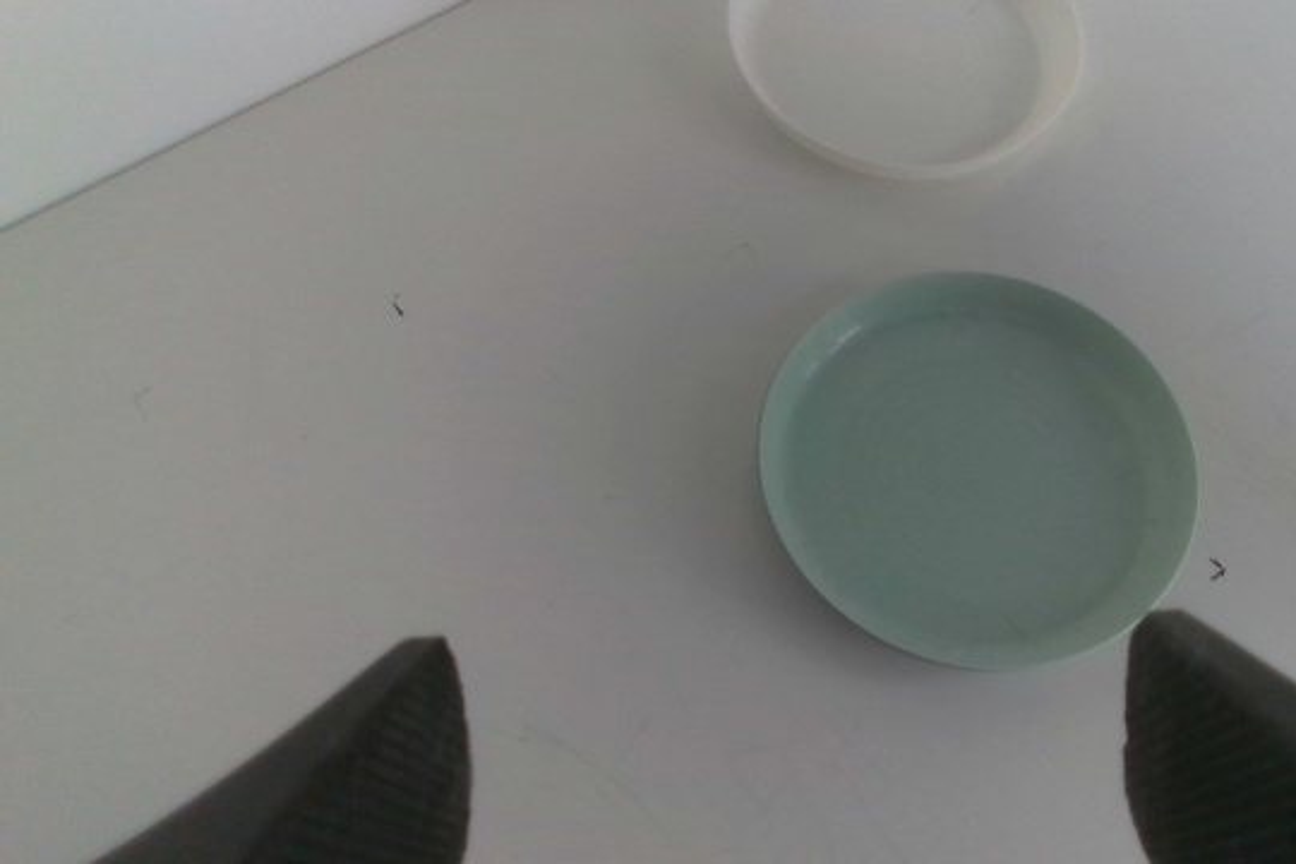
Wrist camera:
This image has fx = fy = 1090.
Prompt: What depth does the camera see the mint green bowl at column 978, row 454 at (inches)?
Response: Maybe 19.2 in.

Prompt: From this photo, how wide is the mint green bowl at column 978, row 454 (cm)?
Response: That'd be about 18.4 cm.

